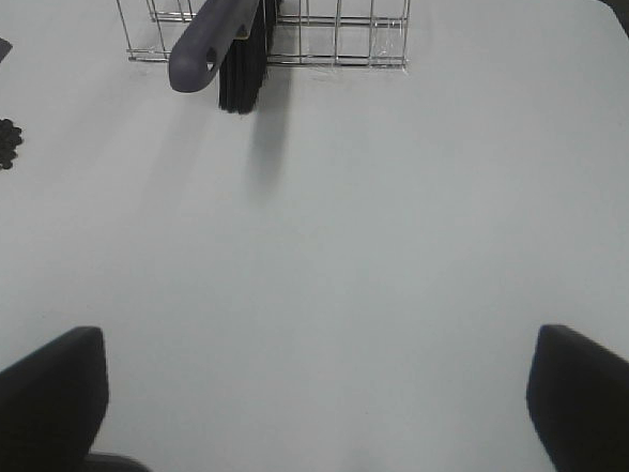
If you measured from the camera, how much farther would the spot at x=213, y=115 be than the brush at x=227, y=41?
A) 69 mm
B) 147 mm
-> B
If you measured from the camera, how much farther would the spot at x=552, y=301 be than the spot at x=460, y=453?
A) 64 mm
B) 45 mm
C) 90 mm
-> A
If you measured from the camera, how much farther would the spot at x=114, y=143 be than the spot at x=190, y=245?
A) 72 mm
B) 179 mm
C) 282 mm
D) 113 mm
-> A
How far is it from the brush at x=227, y=41 over to the spot at x=0, y=126?
A) 504 mm
B) 272 mm
-> B
In this picture, how far from the camera is the spot at x=0, y=126?
A) 512 mm
B) 887 mm
C) 295 mm
-> A
Compute the depth of the spot at x=534, y=213 in camera coordinates.
A) 909 mm
B) 449 mm
-> B
Distance between the spot at x=460, y=453 and the spot at x=213, y=115 please
A) 370 mm
B) 189 mm
-> A
how far is it the spot at x=190, y=245 to the spot at x=552, y=301
A) 279 mm
B) 521 mm
C) 150 mm
D) 974 mm
-> A
